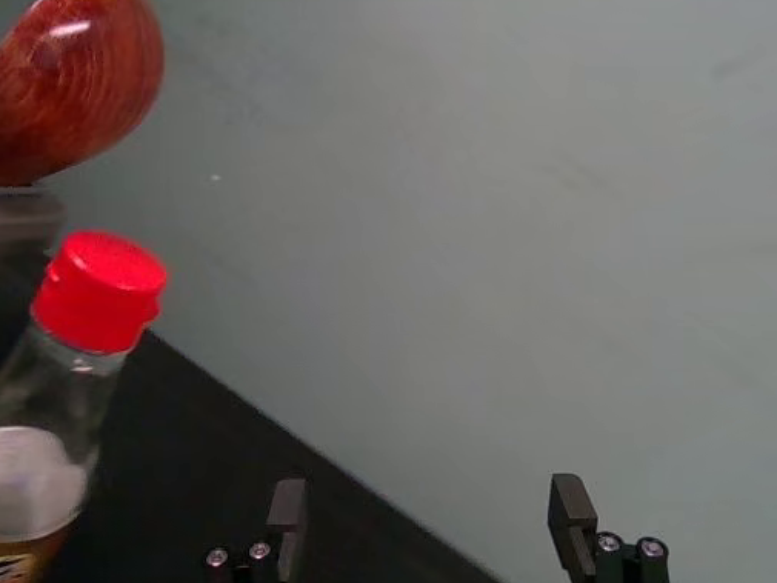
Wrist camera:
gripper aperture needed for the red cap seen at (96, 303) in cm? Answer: 3.0 cm
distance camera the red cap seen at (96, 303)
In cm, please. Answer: 16.0 cm
